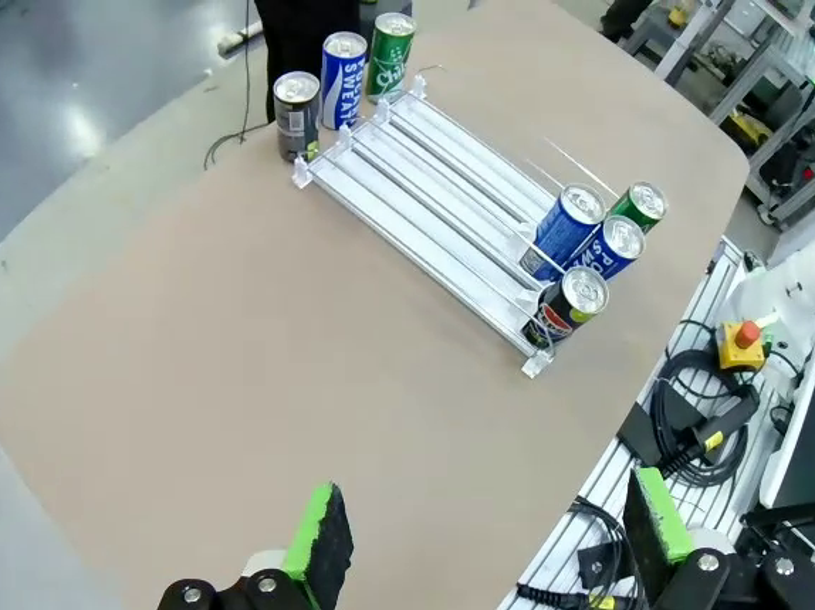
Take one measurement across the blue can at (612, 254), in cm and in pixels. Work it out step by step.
Physical size ~ 4.5 cm
Edges: (593, 238), (626, 266)
Apparent size = sqrt((626 - 593)**2 + (266 - 238)**2) = 43 px
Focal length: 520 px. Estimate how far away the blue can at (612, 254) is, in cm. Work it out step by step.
Depth = focal length * physical size / apparent size = 520 * 4.5 / 43 = 54.4 cm
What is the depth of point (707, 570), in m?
0.09
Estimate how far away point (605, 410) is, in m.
0.60
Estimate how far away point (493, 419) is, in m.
0.56
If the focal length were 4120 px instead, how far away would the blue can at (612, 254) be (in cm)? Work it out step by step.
Depth = focal length * physical size / apparent size = 4120 * 4.5 / 43 = 431.2 cm
